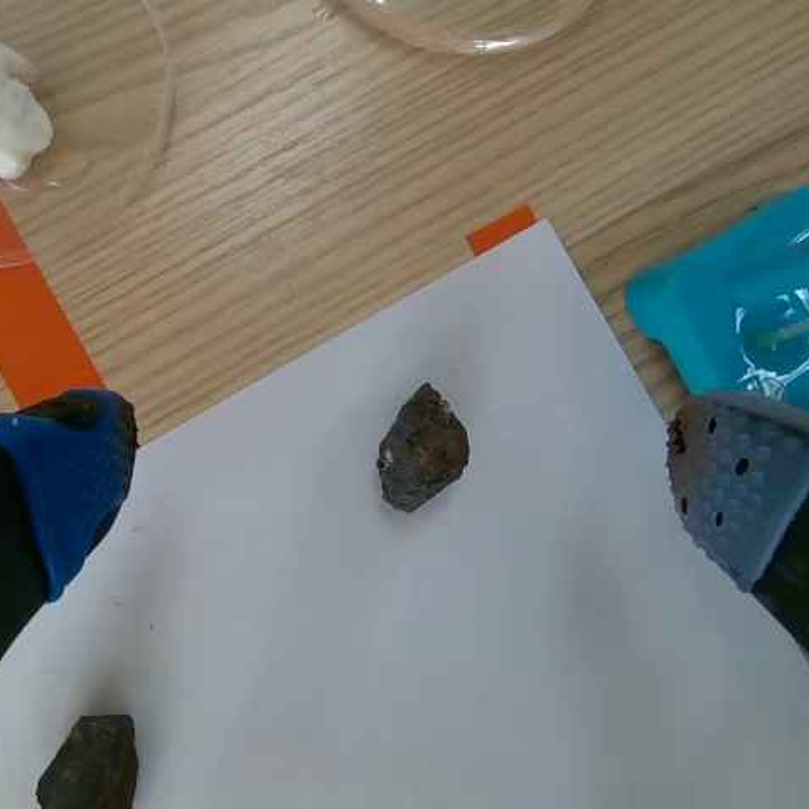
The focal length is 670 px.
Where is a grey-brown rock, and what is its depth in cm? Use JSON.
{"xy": [88, 764], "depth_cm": 13.8}
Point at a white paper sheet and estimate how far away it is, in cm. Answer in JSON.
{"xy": [356, 675], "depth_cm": 15.9}
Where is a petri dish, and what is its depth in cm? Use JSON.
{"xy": [127, 152], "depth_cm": 16.4}
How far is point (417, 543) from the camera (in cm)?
16.3
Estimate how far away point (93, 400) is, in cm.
10.0
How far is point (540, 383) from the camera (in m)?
0.17
